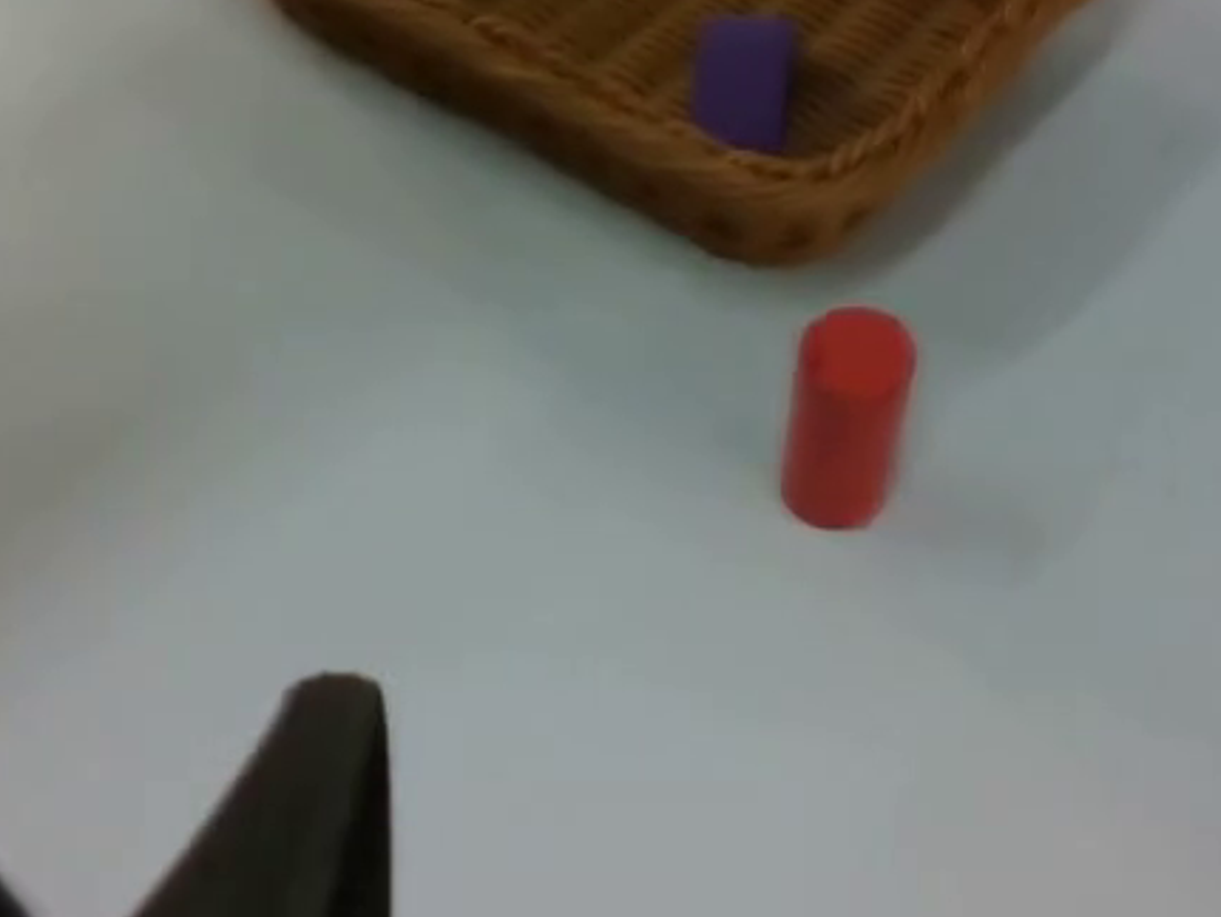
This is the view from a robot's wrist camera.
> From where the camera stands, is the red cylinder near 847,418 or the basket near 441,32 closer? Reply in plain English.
Between the red cylinder near 847,418 and the basket near 441,32, the one more in the foreground is the red cylinder.
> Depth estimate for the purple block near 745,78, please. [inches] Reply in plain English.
Measured from the camera, the purple block near 745,78 is 21.0in away.
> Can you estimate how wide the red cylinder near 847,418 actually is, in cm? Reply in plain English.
The red cylinder near 847,418 has a width of 2.7cm.
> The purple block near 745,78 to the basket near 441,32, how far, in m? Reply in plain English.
In the real scene, the purple block near 745,78 and the basket near 441,32 are separated by 0.095m, point to point.
